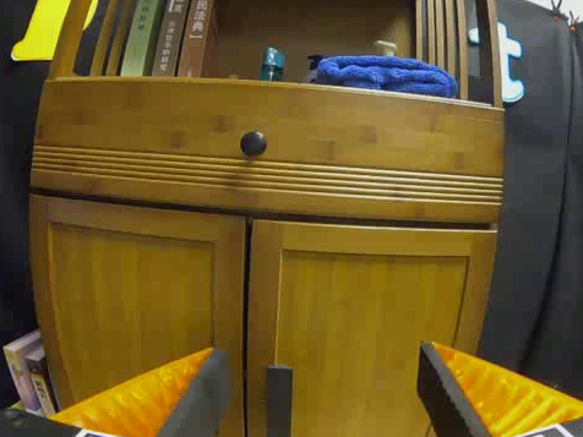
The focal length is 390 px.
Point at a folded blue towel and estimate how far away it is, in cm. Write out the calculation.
Pixel: (387, 74)
Endpoints: (312, 66), (457, 80)
Span in the image = √((457 − 312)² + (80 − 66)²) = 146 px
True span ≈ 19.3 cm
Distance = focal length × true span / span in the image = 390 × 19.3 / 146 = 51.6 cm
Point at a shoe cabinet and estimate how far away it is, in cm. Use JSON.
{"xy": [267, 164], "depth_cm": 39.3}
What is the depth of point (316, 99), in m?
0.404
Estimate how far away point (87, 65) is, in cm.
77.7
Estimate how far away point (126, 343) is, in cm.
37.7
